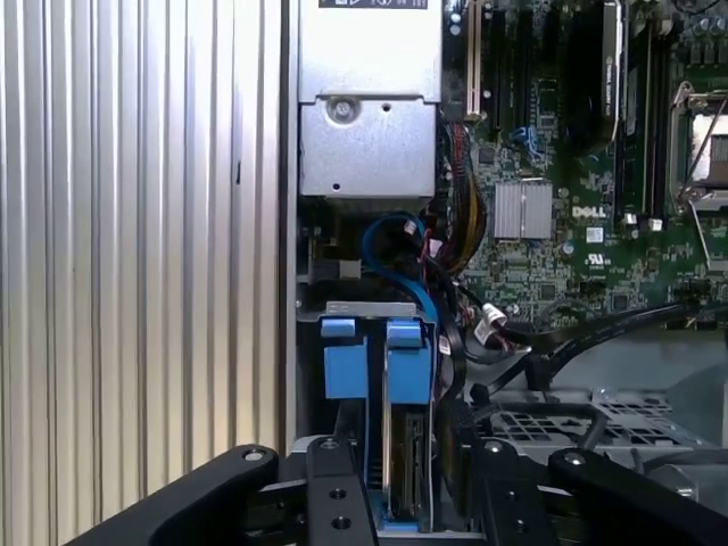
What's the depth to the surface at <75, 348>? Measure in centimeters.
38.2 centimeters.
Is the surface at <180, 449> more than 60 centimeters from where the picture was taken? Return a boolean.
False
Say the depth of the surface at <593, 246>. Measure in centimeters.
35.0 centimeters.
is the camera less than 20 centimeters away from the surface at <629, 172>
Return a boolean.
False
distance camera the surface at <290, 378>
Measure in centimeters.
21.2 centimeters.
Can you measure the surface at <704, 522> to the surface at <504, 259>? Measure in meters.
0.278 meters.
